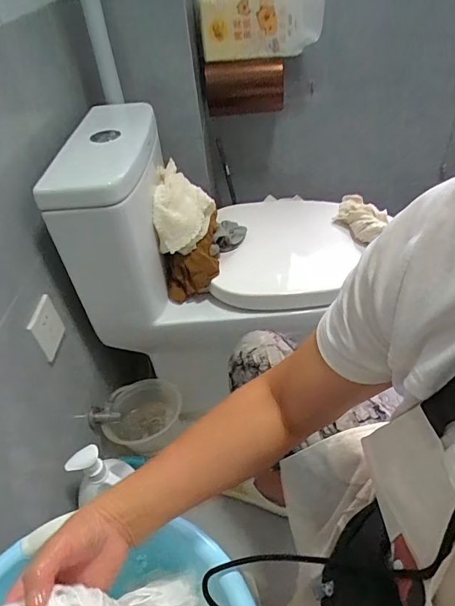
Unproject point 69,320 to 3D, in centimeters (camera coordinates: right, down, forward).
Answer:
(-33.0, 3.8, 87.2)

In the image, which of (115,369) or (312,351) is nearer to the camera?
(312,351)

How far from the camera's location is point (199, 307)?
0.870 m

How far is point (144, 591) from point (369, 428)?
1.089 ft

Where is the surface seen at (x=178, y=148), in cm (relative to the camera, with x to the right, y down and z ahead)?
(-14.1, -44.3, 121.8)

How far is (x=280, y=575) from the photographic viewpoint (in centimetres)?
82.7

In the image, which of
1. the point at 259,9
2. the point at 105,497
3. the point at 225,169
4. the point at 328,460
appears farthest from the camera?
the point at 225,169

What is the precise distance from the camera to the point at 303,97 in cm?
122.9

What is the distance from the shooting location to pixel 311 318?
88.9cm

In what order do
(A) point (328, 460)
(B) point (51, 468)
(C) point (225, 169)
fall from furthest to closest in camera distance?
(C) point (225, 169), (B) point (51, 468), (A) point (328, 460)

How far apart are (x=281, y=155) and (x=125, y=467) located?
3.441 ft

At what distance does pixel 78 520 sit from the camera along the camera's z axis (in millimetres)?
363

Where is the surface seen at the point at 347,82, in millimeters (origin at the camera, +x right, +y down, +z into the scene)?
(362, -663, 1277)

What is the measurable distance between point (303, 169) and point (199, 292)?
0.805 meters

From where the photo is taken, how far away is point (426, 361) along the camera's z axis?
25.0cm

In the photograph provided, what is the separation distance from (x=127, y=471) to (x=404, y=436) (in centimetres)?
68.6

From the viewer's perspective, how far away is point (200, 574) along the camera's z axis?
47.2 cm

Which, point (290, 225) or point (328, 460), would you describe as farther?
point (290, 225)

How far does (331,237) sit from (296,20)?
1.766ft

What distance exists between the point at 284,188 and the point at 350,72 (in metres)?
0.398

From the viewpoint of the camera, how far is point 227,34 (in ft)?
3.506

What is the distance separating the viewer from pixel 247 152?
4.296 feet

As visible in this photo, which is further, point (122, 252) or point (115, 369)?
point (115, 369)
